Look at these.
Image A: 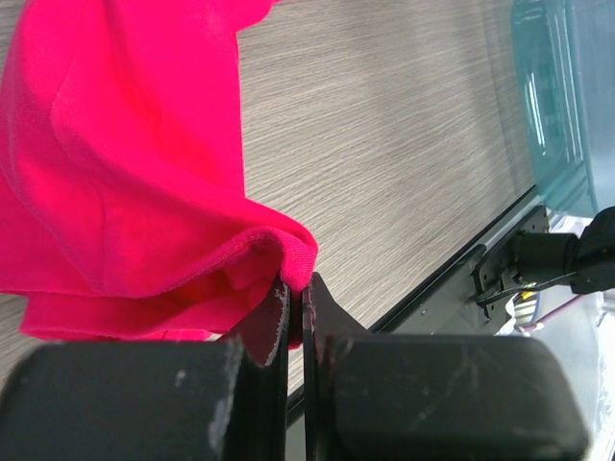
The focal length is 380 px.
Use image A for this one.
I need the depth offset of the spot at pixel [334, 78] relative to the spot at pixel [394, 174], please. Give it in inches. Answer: -1.8
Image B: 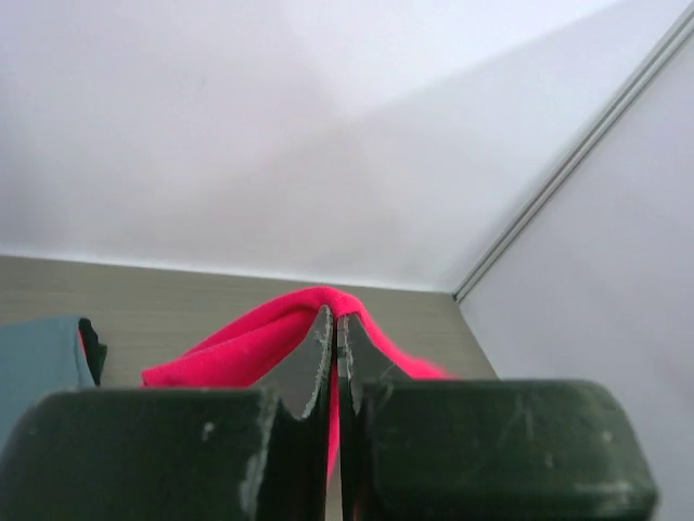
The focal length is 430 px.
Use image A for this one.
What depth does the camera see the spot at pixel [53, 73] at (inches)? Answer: 6.7
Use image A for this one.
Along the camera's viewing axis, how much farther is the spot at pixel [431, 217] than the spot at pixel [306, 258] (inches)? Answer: 9.7
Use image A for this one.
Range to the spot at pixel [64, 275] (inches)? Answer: 6.9
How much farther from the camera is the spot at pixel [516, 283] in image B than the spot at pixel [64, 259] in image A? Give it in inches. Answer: 35.8
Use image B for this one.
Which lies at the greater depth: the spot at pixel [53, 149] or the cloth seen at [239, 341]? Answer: spot at pixel [53, 149]
